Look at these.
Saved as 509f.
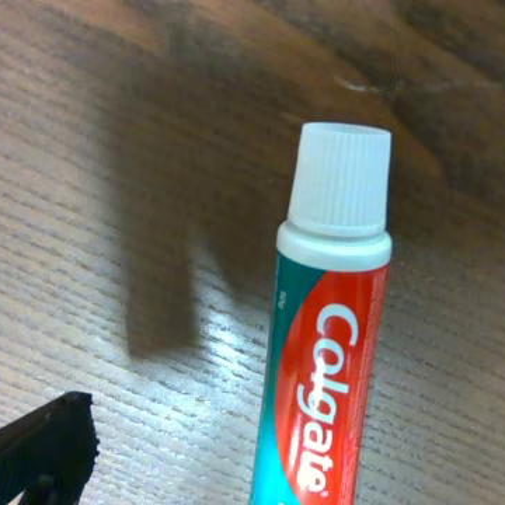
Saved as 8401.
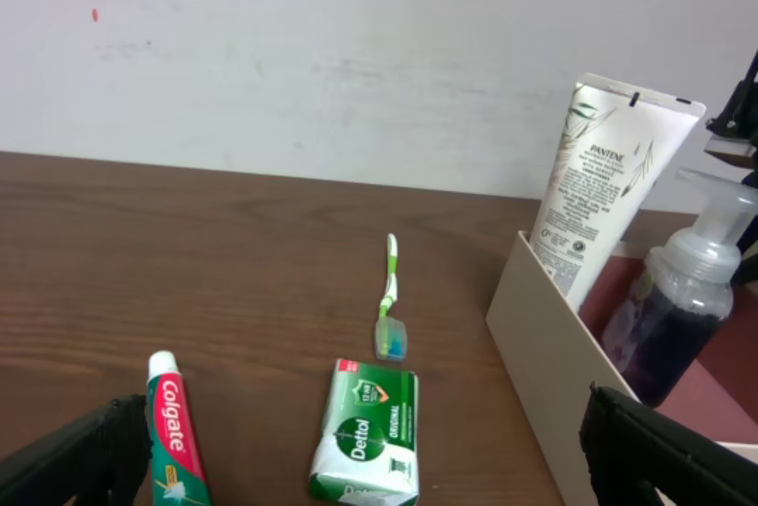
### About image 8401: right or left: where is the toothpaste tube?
Left

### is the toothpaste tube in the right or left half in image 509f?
Right

